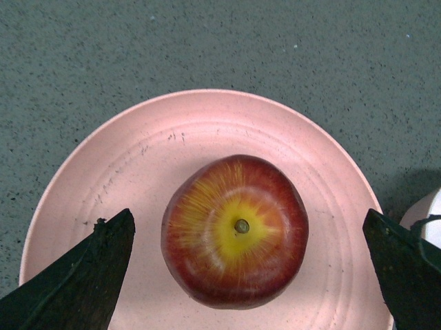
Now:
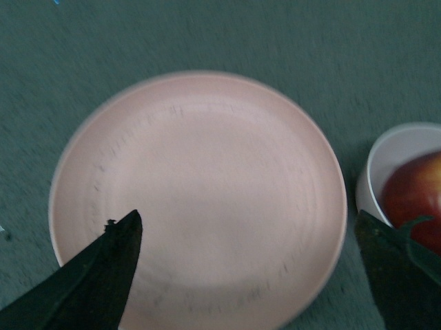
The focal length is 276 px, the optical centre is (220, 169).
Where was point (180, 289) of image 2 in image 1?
out of view
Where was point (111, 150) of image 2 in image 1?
[96, 194]
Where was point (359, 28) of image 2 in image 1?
[394, 11]
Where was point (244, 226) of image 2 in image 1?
hidden
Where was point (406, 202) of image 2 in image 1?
out of view
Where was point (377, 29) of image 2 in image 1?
[417, 12]
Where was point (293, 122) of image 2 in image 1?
[325, 153]
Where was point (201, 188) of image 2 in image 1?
hidden
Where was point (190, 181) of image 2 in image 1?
hidden
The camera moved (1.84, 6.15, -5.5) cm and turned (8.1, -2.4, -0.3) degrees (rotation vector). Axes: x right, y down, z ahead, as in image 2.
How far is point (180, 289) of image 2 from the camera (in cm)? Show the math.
Same point in image 1: out of view, so can't triangulate
Estimated depth ≈ 20.1 cm
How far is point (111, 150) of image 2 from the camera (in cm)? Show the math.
Same point in image 1: (96, 194)
Lens distortion: small
Corrected for the turn = (96, 194) rotated by (-8.1, 2.4, 0.3) degrees = (107, 233)
Disparity in y = 233 - 150 = 83 px
Pixels from centre = 233 - 169 = 64 px
Depth = (focal length × move down - pixels from centre × move ahead) / disparity = (276 × 6.15 - 64 × (-5.5)) / 83 = (1697.4 - (-352)) / 83 = 2049.4 / 83 = 24.7 cm
